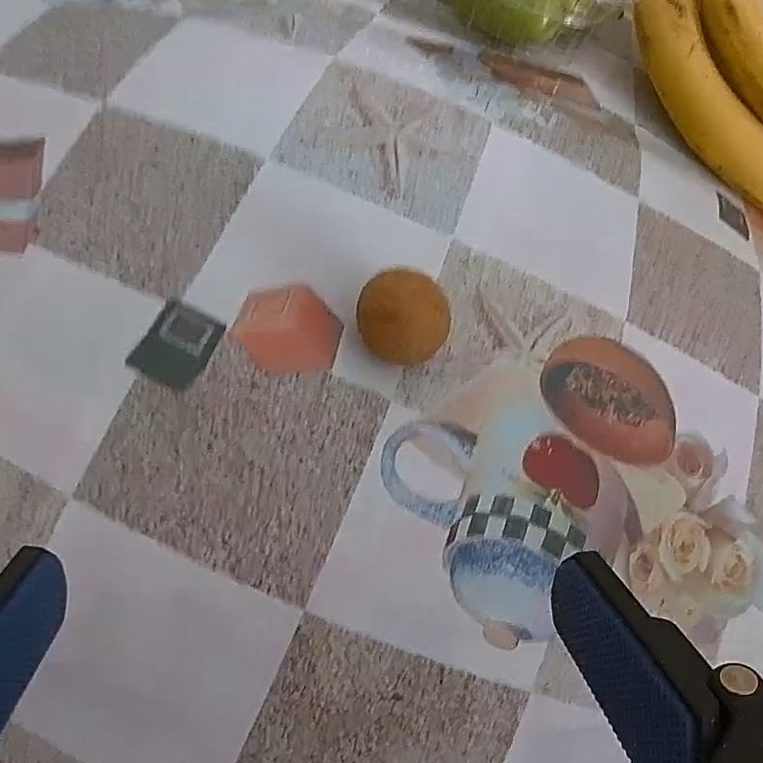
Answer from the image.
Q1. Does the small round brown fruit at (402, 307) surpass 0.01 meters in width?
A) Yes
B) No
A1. A

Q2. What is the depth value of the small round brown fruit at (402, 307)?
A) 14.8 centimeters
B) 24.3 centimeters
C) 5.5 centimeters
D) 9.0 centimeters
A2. A

